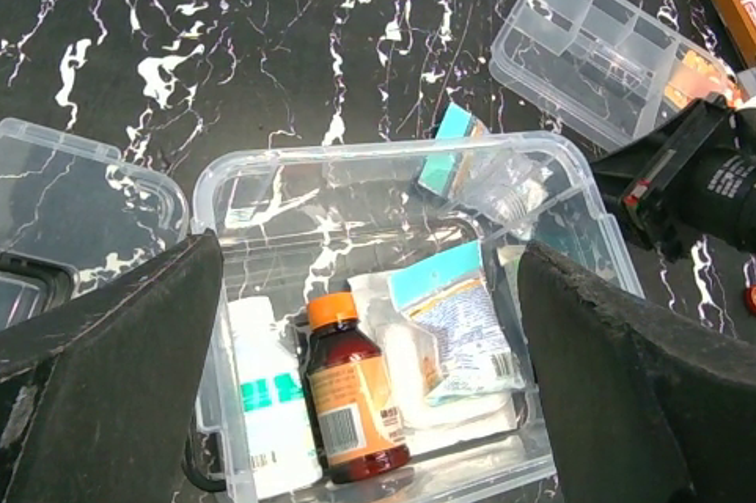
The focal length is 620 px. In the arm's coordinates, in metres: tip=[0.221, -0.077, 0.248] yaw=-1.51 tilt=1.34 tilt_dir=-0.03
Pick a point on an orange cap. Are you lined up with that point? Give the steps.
Orange cap: at (330, 308)
Spot straight below the gripper: (242, 370)
Offset right in the picture ≈ 0.048 m
Offset up in the picture ≈ 0.038 m
Picture right, in the arm's axes = (cos(yaw), sin(yaw)) = (cos(-1.51), sin(-1.51)) = (0.061, -0.998)
Picture up, in the arm's axes = (-sin(yaw), cos(yaw)) = (0.998, 0.061)
Move = offset right × picture right + offset up × picture up = 0.048 × (0.061, -0.998) + 0.038 × (0.998, 0.061) = (0.041, -0.046) m
Goal = tip + move = (0.221, -0.077) + (0.041, -0.046) = (0.262, -0.123) m
Length of the move = √(0.041² + (-0.046)²) = 0.062 m
Lined up (within 0.02 m)? 0.062 ≥ 0.02, so no
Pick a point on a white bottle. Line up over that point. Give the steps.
White bottle: at (278, 431)
Spot straight below the gripper: (242, 370)
Offset right in the picture ≈ 0.020 m
Offset up in the picture ≈ -0.028 m
Picture right, in the arm's axes = (cos(yaw), sin(yaw)) = (cos(-1.51), sin(-1.51)) = (0.061, -0.998)
Picture up, in the arm's axes = (-sin(yaw), cos(yaw)) = (0.998, 0.061)
Move = offset right × picture right + offset up × picture up = 0.020 × (0.061, -0.998) + (-0.028) × (0.998, 0.061) = (-0.027, -0.022) m
Goal = tip + move = (0.221, -0.077) + (-0.027, -0.022) = (0.194, -0.099) m
Length of the move = √((-0.027)² + (-0.022)²) = 0.035 m
Lined up already (within 0.02 m)? 0.035 ≥ 0.02, so no
